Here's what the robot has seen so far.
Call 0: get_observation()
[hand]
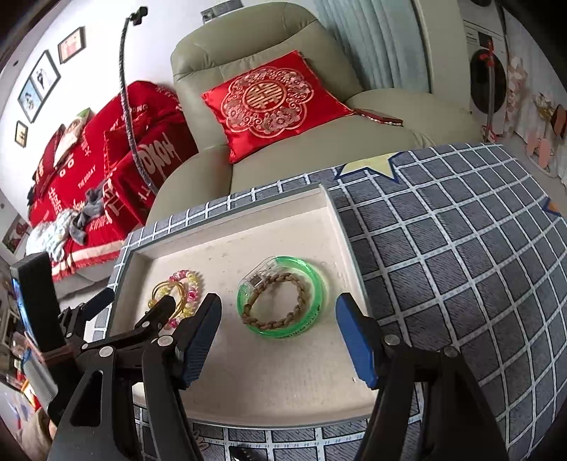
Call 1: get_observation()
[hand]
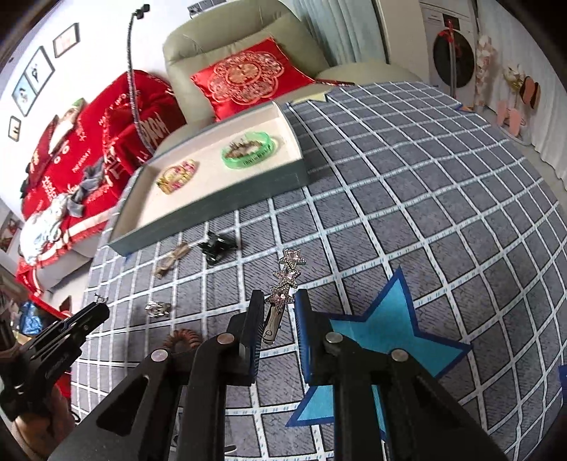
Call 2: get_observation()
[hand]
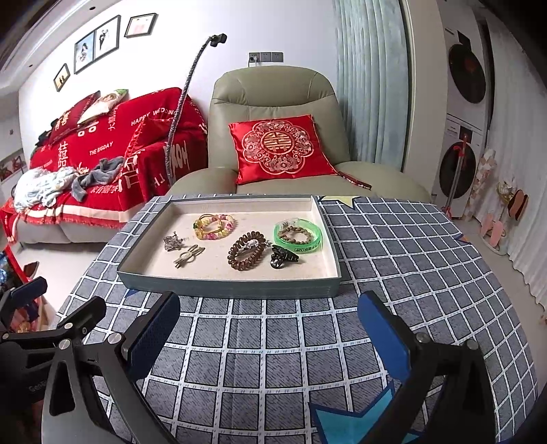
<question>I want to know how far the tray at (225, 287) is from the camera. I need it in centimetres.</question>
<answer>22.7 cm</answer>
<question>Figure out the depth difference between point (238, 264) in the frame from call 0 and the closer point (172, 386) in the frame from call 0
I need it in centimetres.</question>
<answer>17.8 cm</answer>
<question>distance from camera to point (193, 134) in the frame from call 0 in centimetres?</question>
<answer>84.2 cm</answer>
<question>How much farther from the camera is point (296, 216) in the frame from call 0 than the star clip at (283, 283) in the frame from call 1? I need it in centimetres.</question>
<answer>11.4 cm</answer>
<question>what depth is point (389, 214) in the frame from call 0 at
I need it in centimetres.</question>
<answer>20.9 cm</answer>
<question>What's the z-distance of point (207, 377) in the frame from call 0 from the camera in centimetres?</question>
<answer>16.3 cm</answer>
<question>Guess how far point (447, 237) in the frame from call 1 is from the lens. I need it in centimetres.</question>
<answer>14.3 cm</answer>
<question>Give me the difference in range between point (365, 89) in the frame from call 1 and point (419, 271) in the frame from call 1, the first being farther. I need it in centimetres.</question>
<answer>19.4 cm</answer>
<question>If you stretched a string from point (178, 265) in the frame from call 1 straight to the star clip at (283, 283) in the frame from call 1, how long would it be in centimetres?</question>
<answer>14.3 cm</answer>
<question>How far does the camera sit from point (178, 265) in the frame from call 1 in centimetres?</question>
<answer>22.2 cm</answer>
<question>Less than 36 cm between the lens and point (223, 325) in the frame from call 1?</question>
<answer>Yes</answer>
